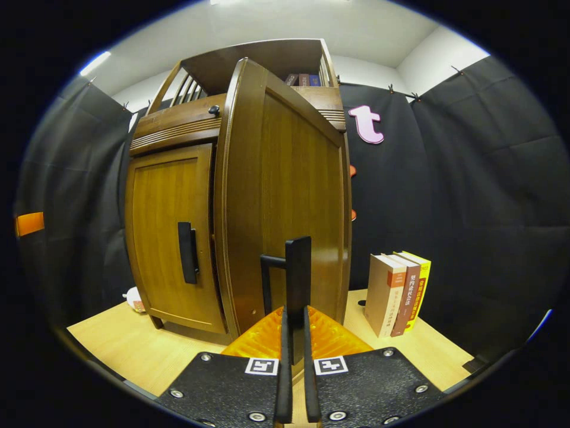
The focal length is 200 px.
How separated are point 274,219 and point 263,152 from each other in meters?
0.075

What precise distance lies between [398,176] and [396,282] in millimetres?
798

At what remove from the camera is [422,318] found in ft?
2.697

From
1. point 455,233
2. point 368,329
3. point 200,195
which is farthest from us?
point 455,233

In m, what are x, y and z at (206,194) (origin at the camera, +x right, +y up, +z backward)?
(-0.176, 0.050, -0.398)

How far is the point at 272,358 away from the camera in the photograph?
0.065 metres

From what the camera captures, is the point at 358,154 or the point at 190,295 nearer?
the point at 190,295

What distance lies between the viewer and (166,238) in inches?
15.90

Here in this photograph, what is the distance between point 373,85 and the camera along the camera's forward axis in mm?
1050

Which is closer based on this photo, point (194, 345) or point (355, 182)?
point (194, 345)

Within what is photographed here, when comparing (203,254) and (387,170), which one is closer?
(203,254)

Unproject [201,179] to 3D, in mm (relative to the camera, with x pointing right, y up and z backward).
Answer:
(-191, 91, -399)

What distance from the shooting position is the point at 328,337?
84mm

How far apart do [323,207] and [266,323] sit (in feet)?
0.776

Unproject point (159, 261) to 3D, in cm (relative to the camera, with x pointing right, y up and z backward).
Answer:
(-33.2, -13.7, -40.7)

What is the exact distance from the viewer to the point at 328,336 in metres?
0.084

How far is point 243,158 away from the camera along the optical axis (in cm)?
15.5

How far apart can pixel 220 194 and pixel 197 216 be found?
0.292 metres

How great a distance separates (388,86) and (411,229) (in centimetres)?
130.5

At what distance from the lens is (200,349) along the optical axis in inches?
15.99

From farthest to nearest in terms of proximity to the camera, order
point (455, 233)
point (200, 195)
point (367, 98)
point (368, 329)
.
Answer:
point (367, 98) > point (455, 233) > point (368, 329) > point (200, 195)

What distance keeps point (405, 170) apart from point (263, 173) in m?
1.111

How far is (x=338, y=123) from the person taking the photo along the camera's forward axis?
37.5cm
